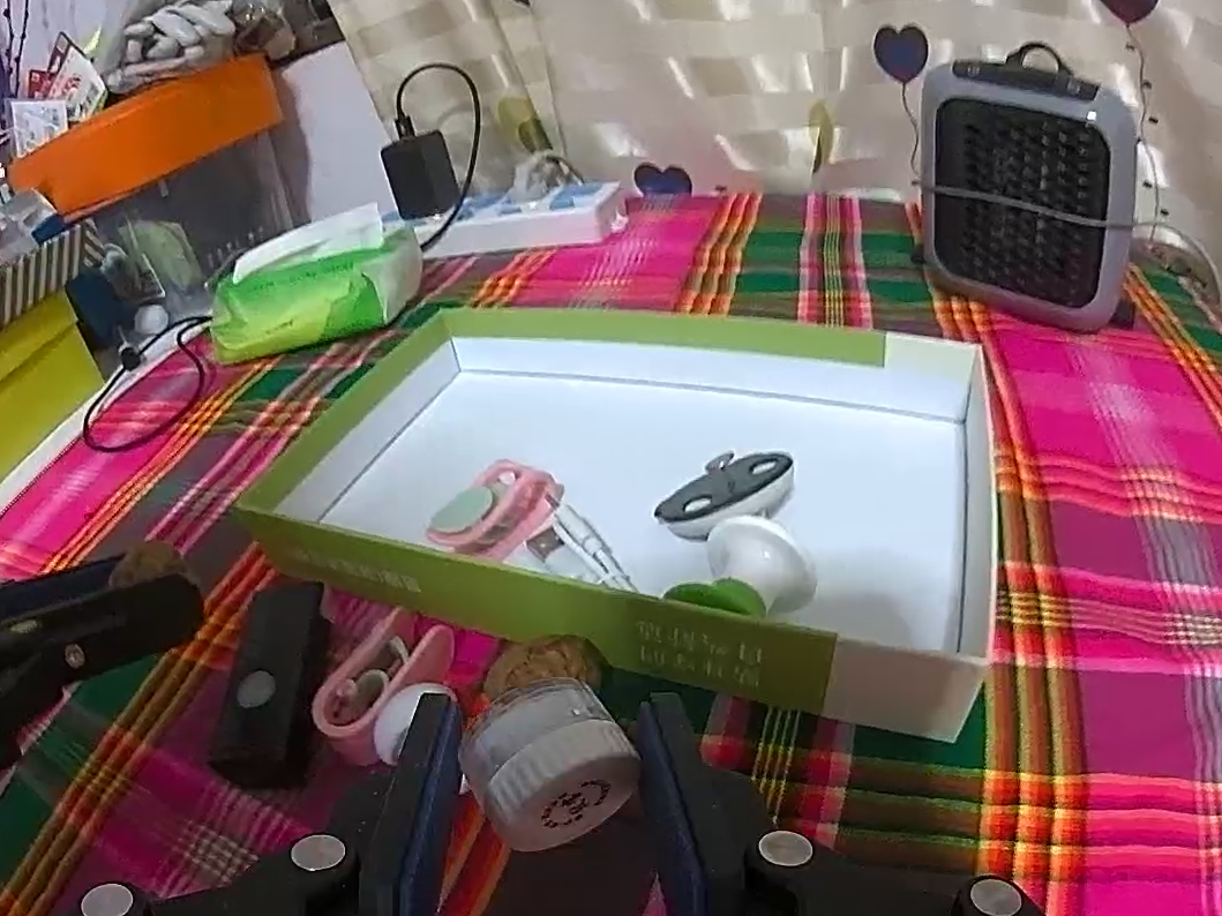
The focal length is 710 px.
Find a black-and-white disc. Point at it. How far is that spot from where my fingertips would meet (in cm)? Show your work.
Where the fingertips would meet: at (548, 732), depth ≈ 12.9 cm
Black-and-white disc: at (725, 486), depth ≈ 21.8 cm
Ahead = object depth - fingertip depth = 21.8 - 12.9 = 8.9 cm
Right of the fingertips ≈ 5.6 cm
Down from the fingertips ≈ -5.2 cm
Straight-line distance = √(ahead² + right² + down²) = √(8.9² + 5.6² + (-5.2)²) = 11.7 cm
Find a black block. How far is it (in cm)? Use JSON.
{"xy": [265, 688], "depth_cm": 19.2}
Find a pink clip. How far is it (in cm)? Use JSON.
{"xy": [493, 515], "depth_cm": 22.9}
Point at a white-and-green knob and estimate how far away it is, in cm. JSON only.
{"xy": [748, 567], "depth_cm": 18.3}
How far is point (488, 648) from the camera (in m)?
0.214
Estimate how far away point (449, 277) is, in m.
0.473
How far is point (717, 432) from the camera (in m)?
0.270
